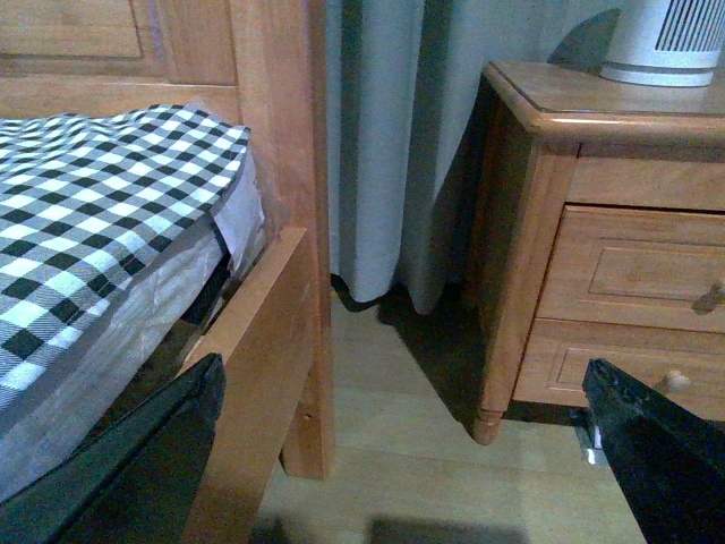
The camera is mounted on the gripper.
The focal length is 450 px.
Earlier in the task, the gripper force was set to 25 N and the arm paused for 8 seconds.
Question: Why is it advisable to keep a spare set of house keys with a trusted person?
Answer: It allows one to get back into the home if the main keys are lost or locked inside.

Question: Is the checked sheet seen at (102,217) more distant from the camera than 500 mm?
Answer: No

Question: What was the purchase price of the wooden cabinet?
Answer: The photo cannot show this.

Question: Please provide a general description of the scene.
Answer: The photo shows part of a bedroom, with a wooden bed frame on the left and a wooden cabinet with drawers on the right. A checked fabric covers the bed, and a curtain hangs in the background. The dark fingers of a gripper are visible at the lower edges of the view.

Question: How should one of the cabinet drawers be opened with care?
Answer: Grip the round knob firmly and pull the drawer straight out slowly.

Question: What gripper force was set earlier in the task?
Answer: The gripper force was set to 25 N.

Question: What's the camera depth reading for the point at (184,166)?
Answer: 298 mm

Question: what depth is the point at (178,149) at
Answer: 311 mm

